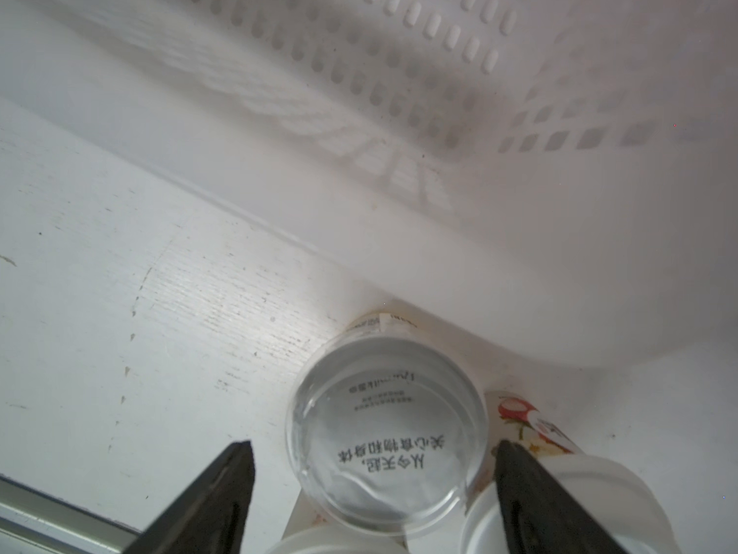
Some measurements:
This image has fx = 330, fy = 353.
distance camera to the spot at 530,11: 6 inches
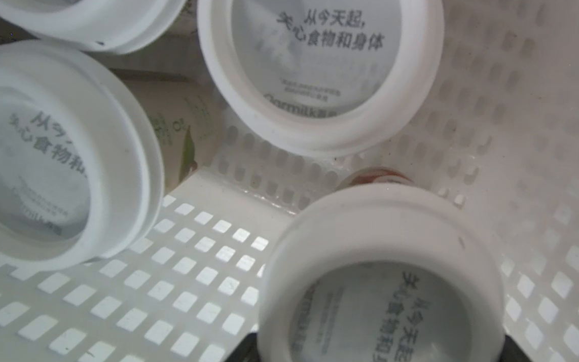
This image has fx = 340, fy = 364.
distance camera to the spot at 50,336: 5 inches
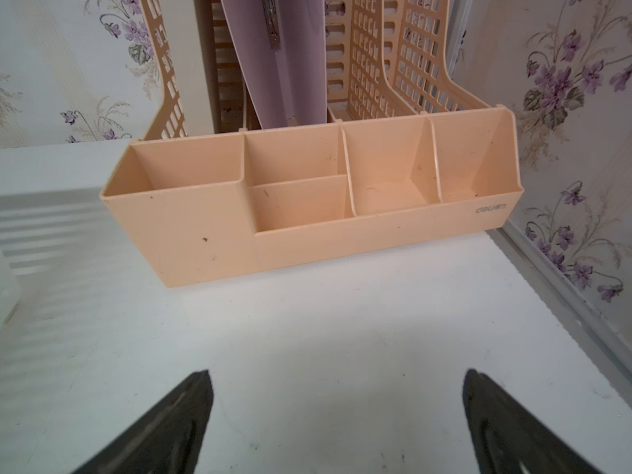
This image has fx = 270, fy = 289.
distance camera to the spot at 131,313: 9 inches
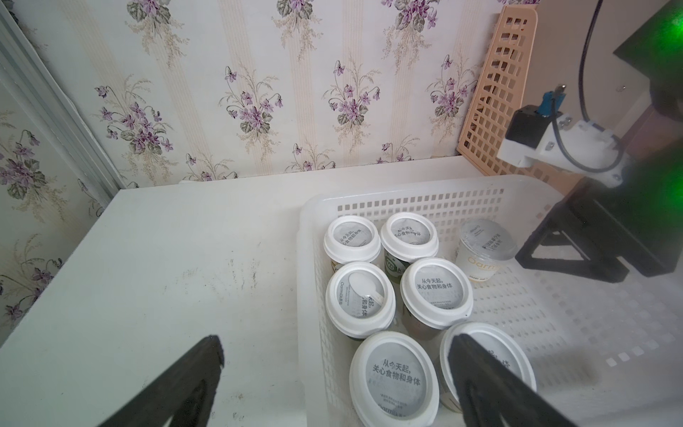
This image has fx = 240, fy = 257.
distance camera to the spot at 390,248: 11 inches
